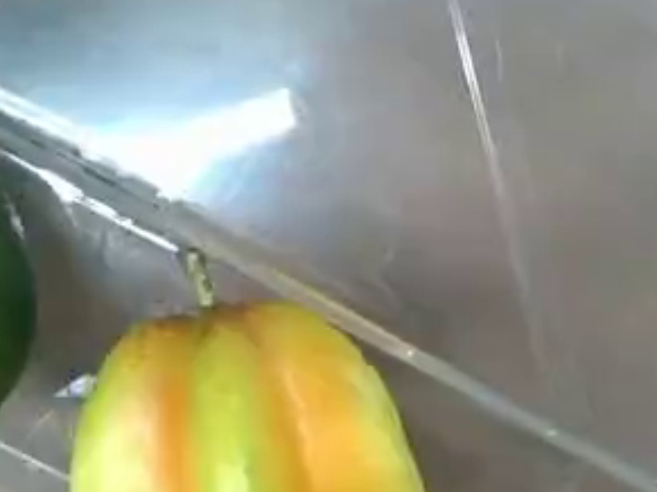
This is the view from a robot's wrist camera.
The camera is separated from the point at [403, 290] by 0.245 m.
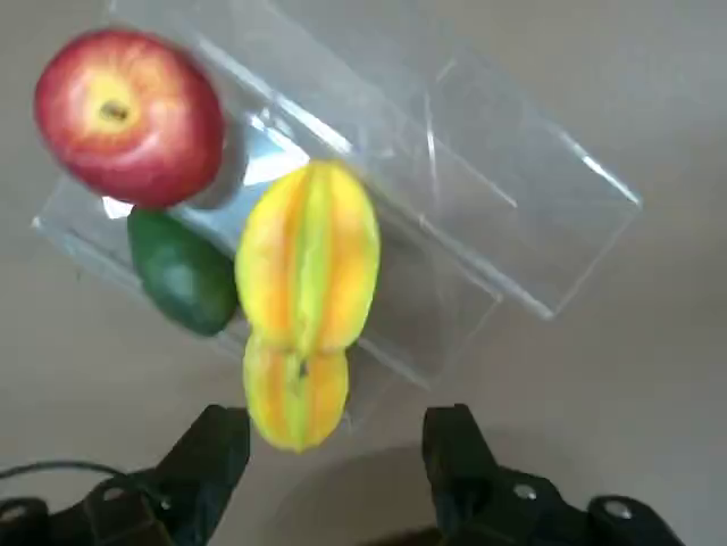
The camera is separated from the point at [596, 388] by 0.408 m.
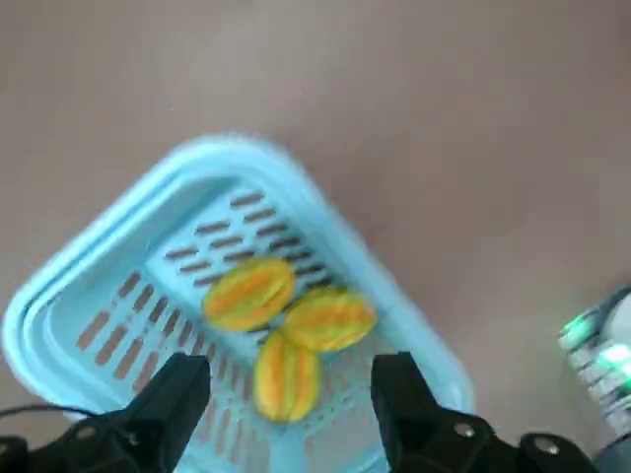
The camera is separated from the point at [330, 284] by 0.457 m.
